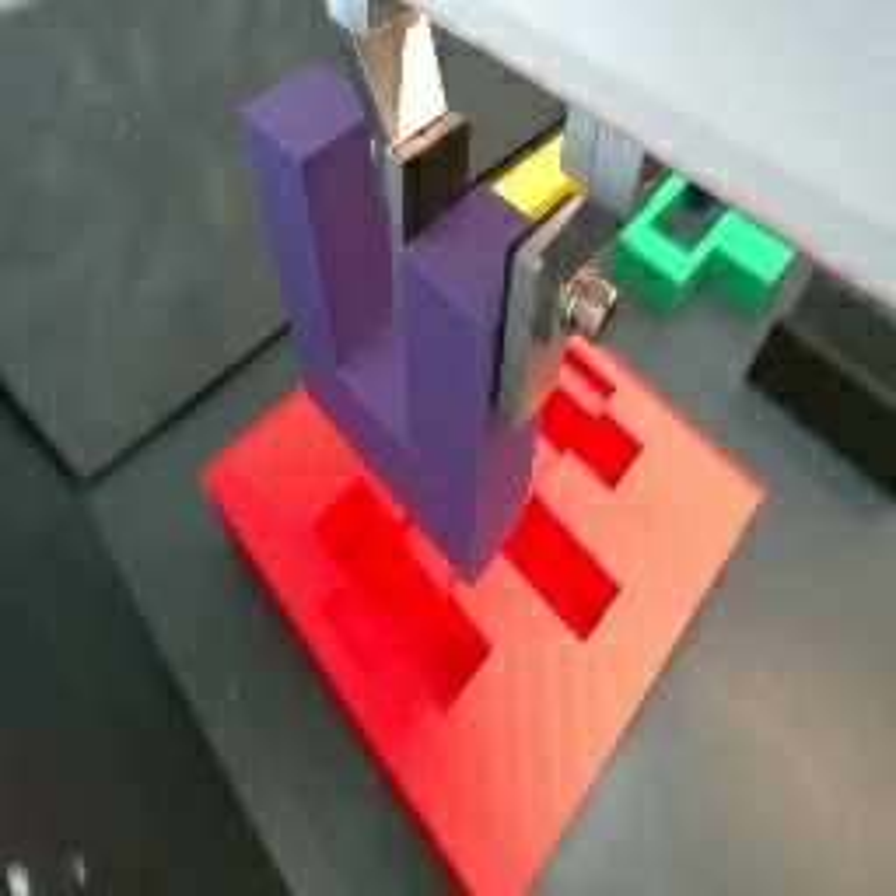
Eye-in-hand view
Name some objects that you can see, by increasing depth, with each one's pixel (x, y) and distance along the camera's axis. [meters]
red board with slots: [495, 705], 0.257 m
black rectangular block: [831, 362], 0.370 m
green plastic block: [740, 260], 0.443 m
yellow plastic block: [537, 183], 0.472 m

